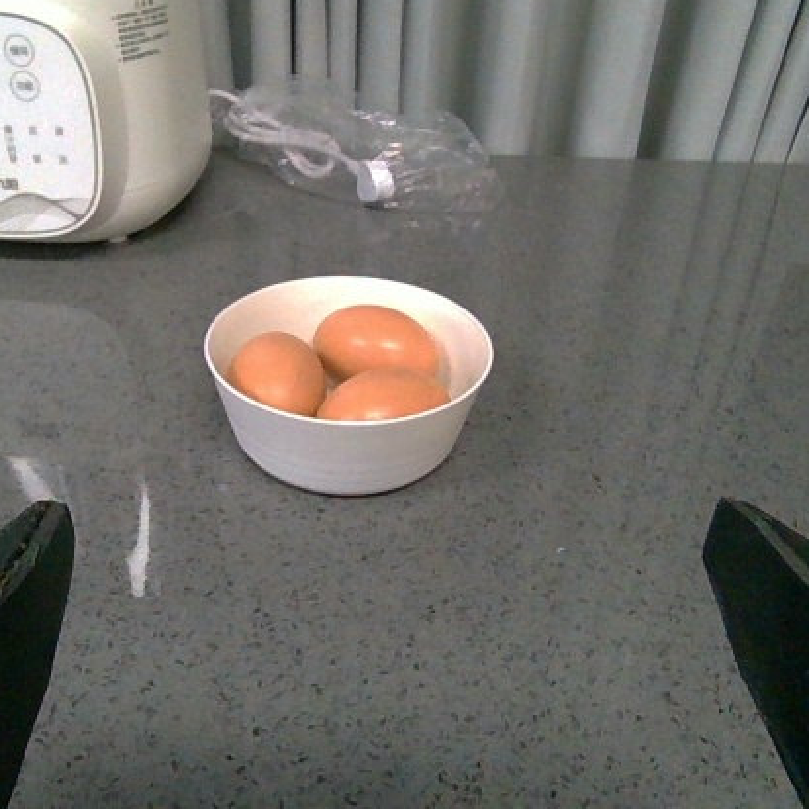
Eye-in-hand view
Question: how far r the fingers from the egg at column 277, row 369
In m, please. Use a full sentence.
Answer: The distance separating the egg at column 277, row 369 from the fingertips is 0.218 m.

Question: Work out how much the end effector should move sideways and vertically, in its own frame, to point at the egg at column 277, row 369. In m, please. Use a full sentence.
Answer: To center the egg at column 277, row 369 on the tool axis, the gripper moves 0.022 m left and 0.096 m down.

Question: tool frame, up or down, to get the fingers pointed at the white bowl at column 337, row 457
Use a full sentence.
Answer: In the gripper's own frame, the vertical direction toward the white bowl at column 337, row 457 is down.

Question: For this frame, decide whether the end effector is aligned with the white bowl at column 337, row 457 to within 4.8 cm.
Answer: no

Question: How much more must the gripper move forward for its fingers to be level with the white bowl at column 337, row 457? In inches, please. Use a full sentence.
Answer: The white bowl at column 337, row 457 lies ahead of the gripper tips, along the gripper axis, by 6.1 in.

